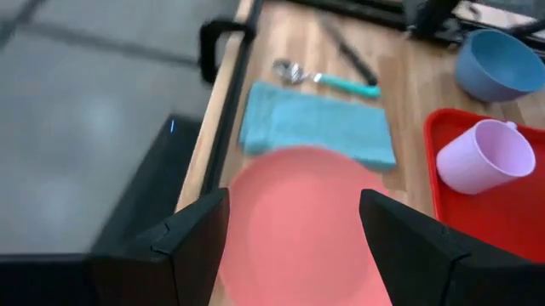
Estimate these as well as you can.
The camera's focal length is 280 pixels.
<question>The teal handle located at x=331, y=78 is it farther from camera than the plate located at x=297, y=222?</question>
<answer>yes</answer>
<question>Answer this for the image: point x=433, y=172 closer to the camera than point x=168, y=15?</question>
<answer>yes</answer>
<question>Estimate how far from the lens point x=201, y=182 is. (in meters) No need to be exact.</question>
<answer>~0.36m</answer>
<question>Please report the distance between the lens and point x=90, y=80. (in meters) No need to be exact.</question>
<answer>~1.38m</answer>
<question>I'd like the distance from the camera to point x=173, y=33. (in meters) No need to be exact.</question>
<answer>~1.61m</answer>
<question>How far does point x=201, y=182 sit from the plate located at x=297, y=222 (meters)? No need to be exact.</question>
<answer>~0.14m</answer>
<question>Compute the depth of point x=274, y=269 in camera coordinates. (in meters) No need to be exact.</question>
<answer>~0.33m</answer>
